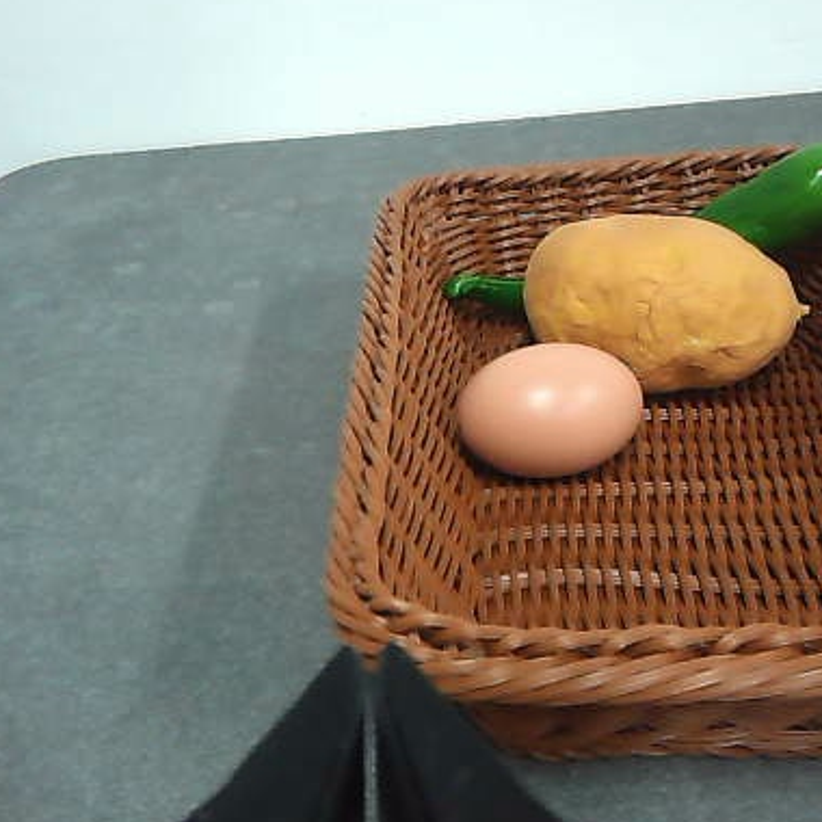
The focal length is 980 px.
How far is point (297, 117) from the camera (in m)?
0.705
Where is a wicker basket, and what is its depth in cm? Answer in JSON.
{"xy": [803, 567], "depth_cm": 28.2}
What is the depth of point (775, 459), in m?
0.324
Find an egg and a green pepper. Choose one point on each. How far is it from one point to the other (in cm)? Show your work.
Egg: at (550, 409), depth: about 30.3 cm
Green pepper: at (814, 187), depth: about 36.4 cm
Difference in the image plane: about 13.7 cm
Depth difference = 36.4 - 30.3 = 6.1 cm
Total distance = sqrt(difference in the image plane^2 + depth difference^2) = sqrt(13.7^2 + 6.1^2) = 15.0 cm
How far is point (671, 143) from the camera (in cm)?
63.3
